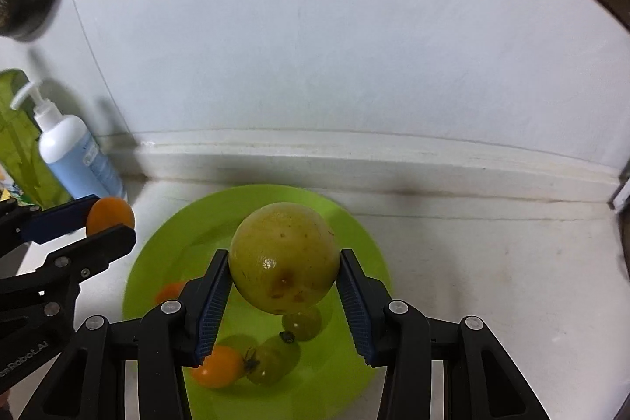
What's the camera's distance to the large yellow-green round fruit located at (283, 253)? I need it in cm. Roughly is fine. About 9 cm from the camera.
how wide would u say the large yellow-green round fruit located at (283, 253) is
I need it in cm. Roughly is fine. About 4 cm.
